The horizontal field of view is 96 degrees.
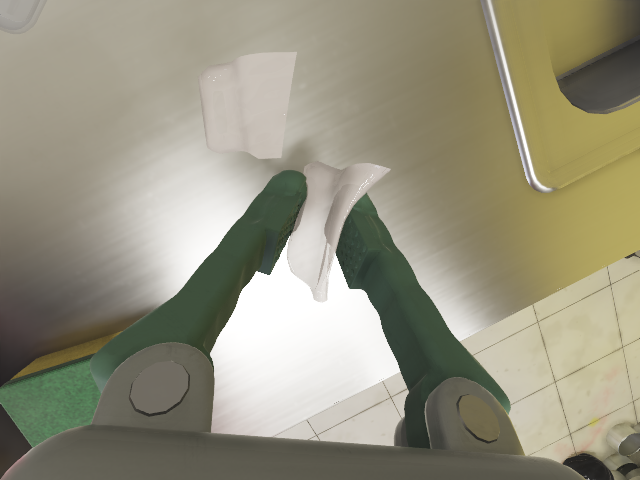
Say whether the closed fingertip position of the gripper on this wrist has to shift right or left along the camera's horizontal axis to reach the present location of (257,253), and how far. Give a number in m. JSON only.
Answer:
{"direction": "left", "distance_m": 0.019}

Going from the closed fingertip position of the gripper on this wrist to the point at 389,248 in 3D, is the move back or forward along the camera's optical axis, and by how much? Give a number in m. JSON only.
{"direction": "back", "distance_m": 0.027}

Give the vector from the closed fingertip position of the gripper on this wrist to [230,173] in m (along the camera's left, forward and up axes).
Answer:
(0.059, 0.063, 0.029)

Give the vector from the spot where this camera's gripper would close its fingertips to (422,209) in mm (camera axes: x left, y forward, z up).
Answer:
(-80, 88, 7)

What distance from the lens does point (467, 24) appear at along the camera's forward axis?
0.640 feet

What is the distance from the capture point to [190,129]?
0.618 ft

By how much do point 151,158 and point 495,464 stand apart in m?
0.22

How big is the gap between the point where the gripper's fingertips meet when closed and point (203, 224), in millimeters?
106

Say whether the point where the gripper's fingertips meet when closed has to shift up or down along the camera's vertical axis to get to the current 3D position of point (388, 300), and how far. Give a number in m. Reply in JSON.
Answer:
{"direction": "down", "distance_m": 0.036}

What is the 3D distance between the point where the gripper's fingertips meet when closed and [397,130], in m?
0.11

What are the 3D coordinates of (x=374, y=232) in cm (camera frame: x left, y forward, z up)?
(-2.1, 11.0, 0.3)

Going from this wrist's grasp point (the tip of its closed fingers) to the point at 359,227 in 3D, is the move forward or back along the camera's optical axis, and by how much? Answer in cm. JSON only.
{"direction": "back", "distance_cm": 2.5}

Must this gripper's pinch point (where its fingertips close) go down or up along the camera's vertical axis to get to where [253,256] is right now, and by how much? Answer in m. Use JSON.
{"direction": "down", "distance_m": 0.021}

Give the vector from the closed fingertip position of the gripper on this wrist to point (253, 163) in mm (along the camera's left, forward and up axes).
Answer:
(44, 64, 36)

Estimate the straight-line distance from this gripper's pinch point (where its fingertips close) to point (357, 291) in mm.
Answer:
117

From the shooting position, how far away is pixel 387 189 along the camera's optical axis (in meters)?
0.21

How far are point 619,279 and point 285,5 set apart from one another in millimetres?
1950

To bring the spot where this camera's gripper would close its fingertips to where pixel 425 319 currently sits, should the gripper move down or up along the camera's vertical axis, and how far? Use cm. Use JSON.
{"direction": "down", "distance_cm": 3.9}

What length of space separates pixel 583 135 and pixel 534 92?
5.6 cm

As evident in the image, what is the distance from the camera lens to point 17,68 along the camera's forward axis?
16.9 cm
